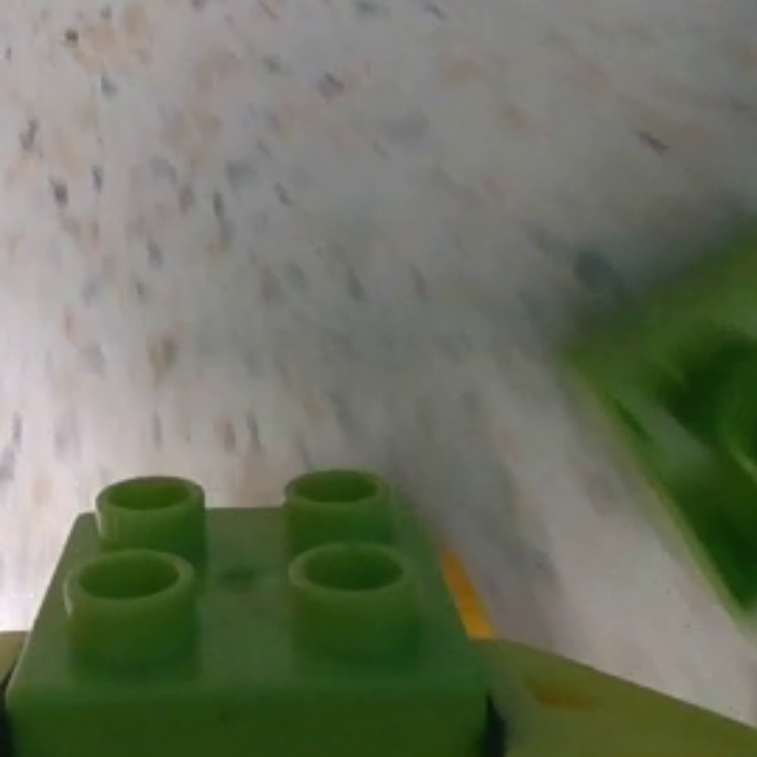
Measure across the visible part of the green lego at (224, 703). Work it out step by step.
True span ≈ 3.2 cm
Edges: (3, 710), (485, 696)
Apparent span = sqrt((485 - 3)^2 + (710 - 696)^2) = 482 px
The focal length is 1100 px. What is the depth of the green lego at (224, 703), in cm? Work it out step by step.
Depth = focal length * true span / apparent span = 1100 * 3.2 / 482 = 7.3 cm
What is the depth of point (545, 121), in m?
0.129
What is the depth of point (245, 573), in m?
0.090
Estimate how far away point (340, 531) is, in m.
0.092
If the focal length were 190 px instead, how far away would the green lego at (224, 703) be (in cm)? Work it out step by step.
Depth = focal length * true span / apparent span = 190 * 3.2 / 482 = 1.3 cm
